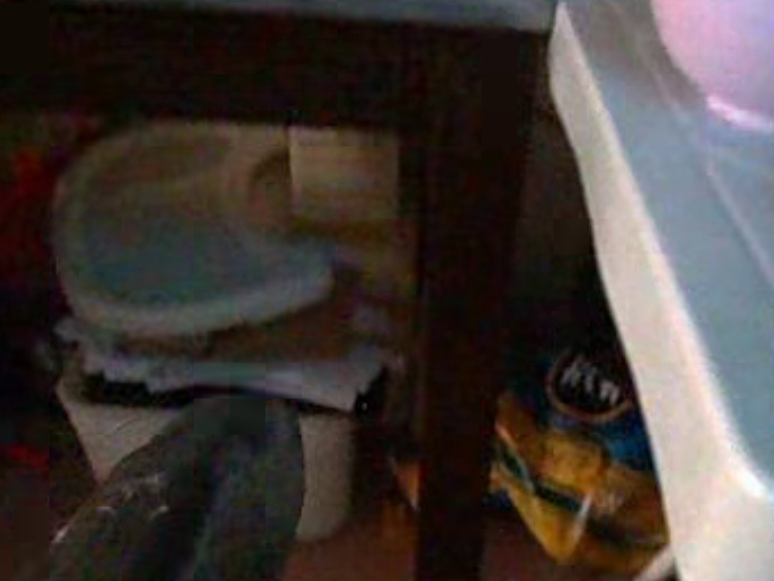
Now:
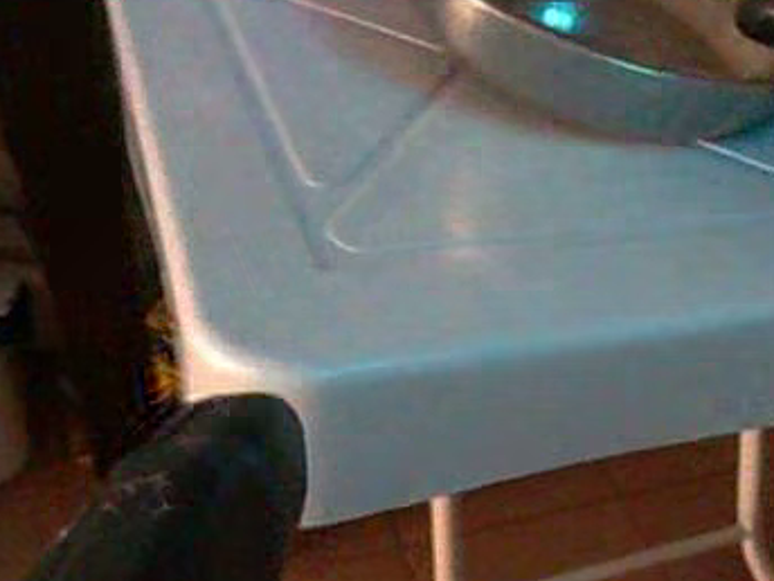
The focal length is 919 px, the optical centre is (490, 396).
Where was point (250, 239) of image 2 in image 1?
[769, 386]
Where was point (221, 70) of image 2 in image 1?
[719, 229]
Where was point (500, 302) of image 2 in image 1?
out of view
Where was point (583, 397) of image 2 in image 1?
out of view
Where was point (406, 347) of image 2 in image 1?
out of view
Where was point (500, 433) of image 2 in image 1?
out of view
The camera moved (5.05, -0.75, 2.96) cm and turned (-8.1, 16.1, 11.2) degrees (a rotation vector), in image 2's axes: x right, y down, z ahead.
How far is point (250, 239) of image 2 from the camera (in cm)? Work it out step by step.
Match in image 1: (769, 386)
Lens distortion: small
Without the rotation = (769, 386) rotated by (8.1, -16.1, -11.2) degrees = (486, 230)
Shift in x = 486 − 250 = 236 px
Pixels from centre = 486 − 490 = -4 px
Depth = (focal length × move right − pixels from centre × move ahead) ÷ shift = (919 × 5.05 − (-4) × 2.96) ÷ 236 = (4640.95 − (-11.84)) ÷ 236 = 4652.79 ÷ 236 = 19.7 cm
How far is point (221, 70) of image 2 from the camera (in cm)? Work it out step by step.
Match in image 1: (719, 229)
Lens distortion: small
Without the rotation = (719, 229) rotated by (8.1, -16.1, -11.2) degrees = (411, 79)
Shift in x = 411 − 221 = 190 px
Pixels from centre = 411 − 490 = -79 px
Depth = (focal length × move right − pixels from centre × move ahead) ÷ shift = (919 × 5.05 − (-79) × 2.96) ÷ 190 = (4640.95 − (-233.84)) ÷ 190 = 4874.79 ÷ 190 = 25.7 cm
